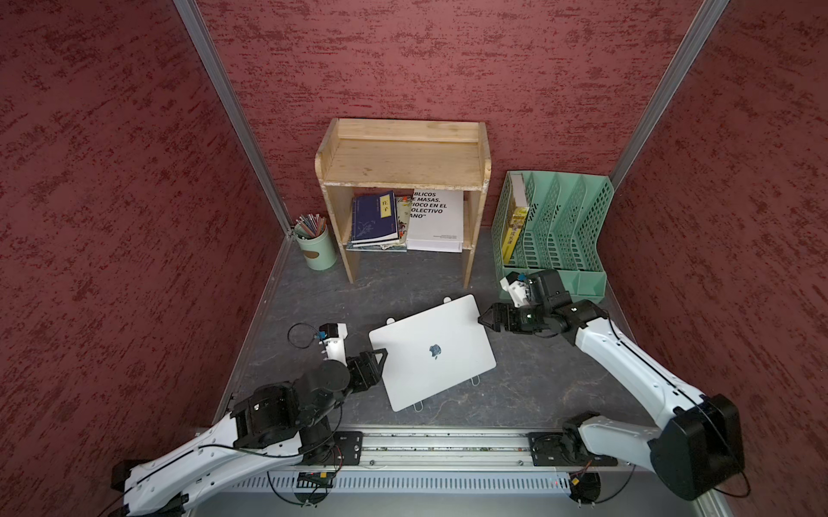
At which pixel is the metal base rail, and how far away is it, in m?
(346, 460), 0.735 m
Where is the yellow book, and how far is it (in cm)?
(509, 251), 106.5 cm
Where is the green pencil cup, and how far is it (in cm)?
(323, 257), 106.7 cm
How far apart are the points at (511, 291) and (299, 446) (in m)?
0.568
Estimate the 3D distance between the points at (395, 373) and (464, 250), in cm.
37.5
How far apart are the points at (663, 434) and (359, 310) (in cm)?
79.0
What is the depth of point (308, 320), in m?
0.975
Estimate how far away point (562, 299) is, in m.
0.641
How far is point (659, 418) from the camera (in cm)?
44.1
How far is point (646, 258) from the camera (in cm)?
94.6
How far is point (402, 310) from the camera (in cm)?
100.4
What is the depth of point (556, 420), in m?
0.804
